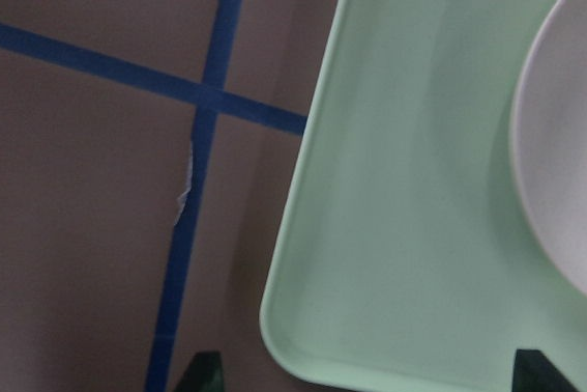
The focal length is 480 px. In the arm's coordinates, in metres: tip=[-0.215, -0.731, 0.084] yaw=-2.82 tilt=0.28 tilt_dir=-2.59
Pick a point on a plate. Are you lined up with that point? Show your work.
Plate: at (575, 98)
Where the gripper would land: (311, 301)
Gap right in the picture ≈ 0.137 m
Gap up in the picture ≈ 0.099 m
Picture right, in the arm's axes = (cos(yaw), sin(yaw)) = (cos(-2.82), sin(-2.82)) = (-0.949, -0.316)
Picture up, in the arm's axes = (-sin(yaw), cos(yaw)) = (0.316, -0.949)
Move = gap right · picture right + gap up · picture up = 0.137 · (-0.949, -0.316) + 0.099 · (0.316, -0.949) = (-0.099, -0.137) m
Goal = tip + move = (-0.215, -0.731) + (-0.099, -0.137) = (-0.314, -0.868) m
Distance to move = √((-0.099)² + (-0.137)²) = 0.169 m
Lined up (within 0.02 m)? 0.169 ≥ 0.02, so no
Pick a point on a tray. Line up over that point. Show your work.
Tray: at (411, 277)
Where the gripper would land: (311, 301)
Gap right in the picture ≈ 0.052 m
Gap up in the picture ≈ 0.009 m
Picture right, in the arm's axes = (cos(yaw), sin(yaw)) = (cos(-2.82), sin(-2.82)) = (-0.949, -0.316)
Picture up, in the arm's axes = (-sin(yaw), cos(yaw)) = (0.316, -0.949)
Move = gap right · picture right + gap up · picture up = 0.052 · (-0.949, -0.316) + 0.009 · (0.316, -0.949) = (-0.047, -0.025) m
Goal = tip + move = (-0.215, -0.731) + (-0.047, -0.025) = (-0.262, -0.756) m
Distance to move = √((-0.047)² + (-0.025)²) = 0.053 m
Lined up before the move (within 0.02 m)? 0.053 ≥ 0.02, so no
